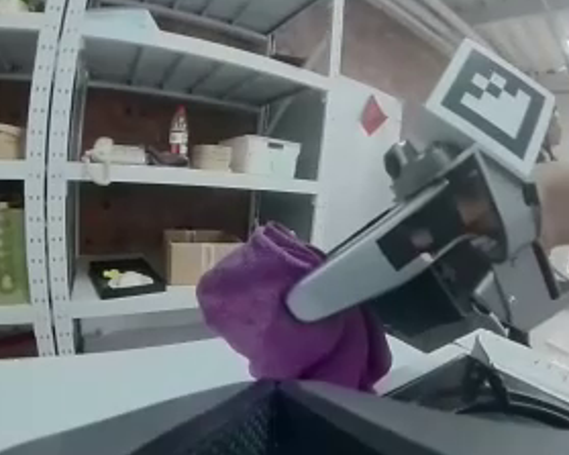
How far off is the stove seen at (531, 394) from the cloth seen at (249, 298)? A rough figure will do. Approximately 23 cm
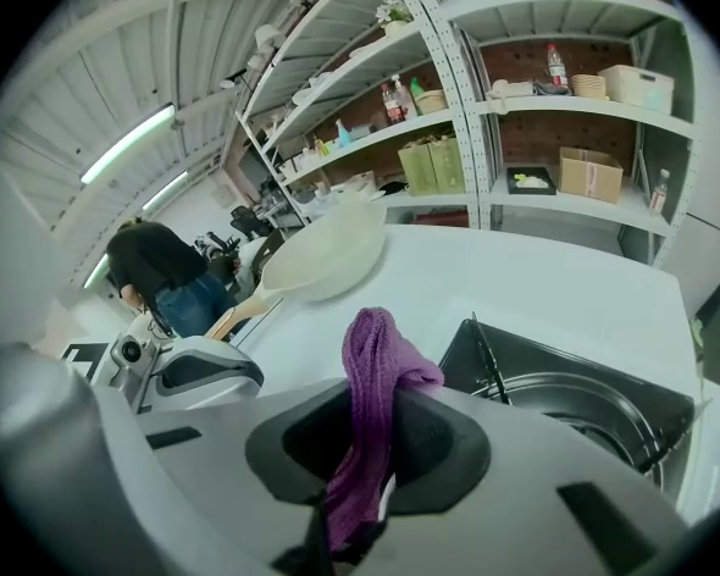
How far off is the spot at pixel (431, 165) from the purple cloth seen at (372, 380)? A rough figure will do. Approximately 109 cm
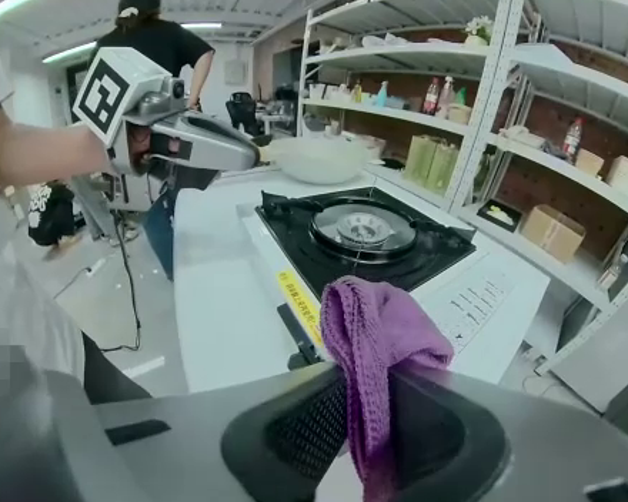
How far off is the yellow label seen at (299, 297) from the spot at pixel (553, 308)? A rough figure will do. Approximately 180 cm
